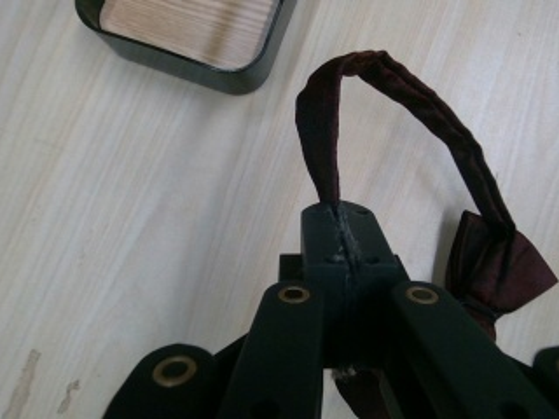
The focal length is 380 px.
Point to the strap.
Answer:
(414, 96)

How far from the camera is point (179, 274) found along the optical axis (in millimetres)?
205

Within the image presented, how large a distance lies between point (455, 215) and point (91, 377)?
0.21 meters

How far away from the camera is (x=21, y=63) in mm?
219

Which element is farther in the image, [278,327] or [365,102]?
[365,102]

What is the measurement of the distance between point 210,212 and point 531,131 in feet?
0.60

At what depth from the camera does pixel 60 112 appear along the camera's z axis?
21.6 centimetres

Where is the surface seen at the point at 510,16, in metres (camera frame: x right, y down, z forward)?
(0.133, -0.111, 0.209)

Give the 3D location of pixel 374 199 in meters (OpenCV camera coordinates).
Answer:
(0.052, -0.005, 0.204)

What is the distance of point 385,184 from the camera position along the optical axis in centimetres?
20.4

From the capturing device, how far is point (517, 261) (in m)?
0.18

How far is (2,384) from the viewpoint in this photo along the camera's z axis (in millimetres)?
204

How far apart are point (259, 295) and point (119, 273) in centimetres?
7.5

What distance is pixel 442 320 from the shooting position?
0.215ft

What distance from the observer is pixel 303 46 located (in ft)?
0.70

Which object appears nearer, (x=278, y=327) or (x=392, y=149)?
(x=278, y=327)
